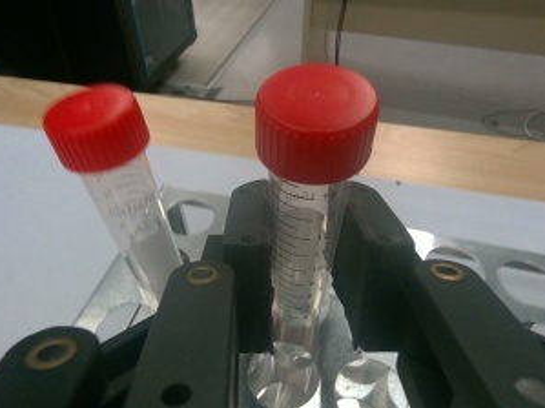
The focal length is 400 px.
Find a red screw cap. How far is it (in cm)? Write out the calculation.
Pixel: (318, 101)
Edge pixels: (257, 123), (376, 123)
Size in pixels = 376 - 257 = 119 px
Actual size ≈ 1.7 cm
Distance from the camera = focal length * actual size / size in pixels = 400 * 1.7 / 119 = 5.7 cm
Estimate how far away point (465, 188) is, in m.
0.294
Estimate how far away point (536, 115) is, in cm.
161.2
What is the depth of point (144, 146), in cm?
9.1
